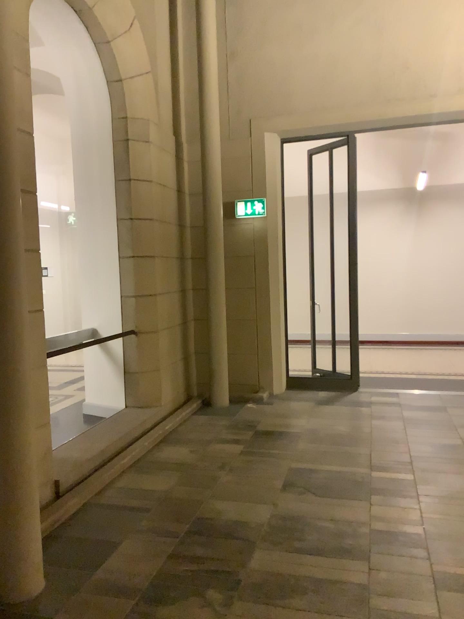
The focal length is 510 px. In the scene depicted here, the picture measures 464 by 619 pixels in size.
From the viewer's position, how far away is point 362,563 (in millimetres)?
2627

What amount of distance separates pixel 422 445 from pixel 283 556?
6.64 ft

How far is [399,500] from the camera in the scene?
130 inches

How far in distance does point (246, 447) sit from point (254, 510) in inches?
44.7

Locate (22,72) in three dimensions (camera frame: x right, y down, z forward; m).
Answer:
(-0.98, -1.07, 2.39)

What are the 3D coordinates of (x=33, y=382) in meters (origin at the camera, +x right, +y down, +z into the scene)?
(-0.95, 0.38, 2.46)

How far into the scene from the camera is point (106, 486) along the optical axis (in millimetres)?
3631

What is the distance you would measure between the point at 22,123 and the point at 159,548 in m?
2.31

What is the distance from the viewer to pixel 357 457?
404 cm

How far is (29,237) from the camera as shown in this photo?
243 centimetres

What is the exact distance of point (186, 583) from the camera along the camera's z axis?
8.22 feet

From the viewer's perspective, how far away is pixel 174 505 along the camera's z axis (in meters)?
3.35

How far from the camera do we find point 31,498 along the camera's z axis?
8.02 feet

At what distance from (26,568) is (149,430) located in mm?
2337

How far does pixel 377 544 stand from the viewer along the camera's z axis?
9.18 ft

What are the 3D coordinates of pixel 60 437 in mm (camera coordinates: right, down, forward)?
(-1508, 1193, 4527)

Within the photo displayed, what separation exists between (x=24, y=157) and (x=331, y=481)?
2843mm
